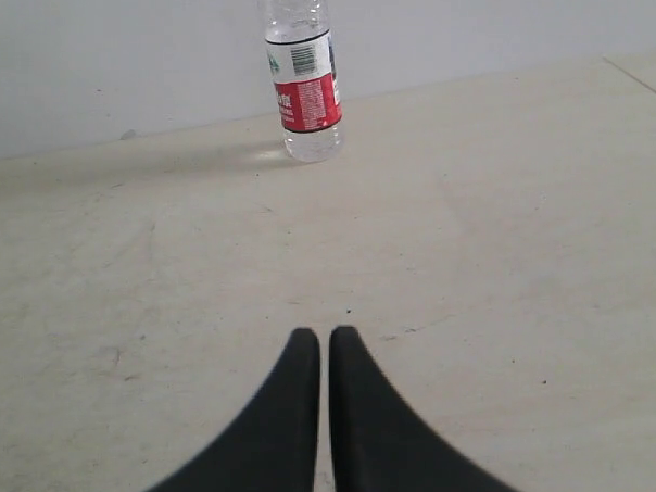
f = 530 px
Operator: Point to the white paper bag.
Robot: Not in this picture.
Operator: Distance, the spot at 373,146 to the spot at 374,62 (inches)? Roughly is fine. Write numbers in words.
Robot: Five inches.
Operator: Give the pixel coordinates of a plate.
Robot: Not in frame.
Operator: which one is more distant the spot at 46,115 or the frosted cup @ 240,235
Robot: Not in this picture.
Operator: Looking at this photo, what's the depth of the spot at 439,124 (inches)? Roughly is fine. Write numbers in words.
Robot: Twenty-three inches.
Operator: Point to the bottle.
Robot: 302,74
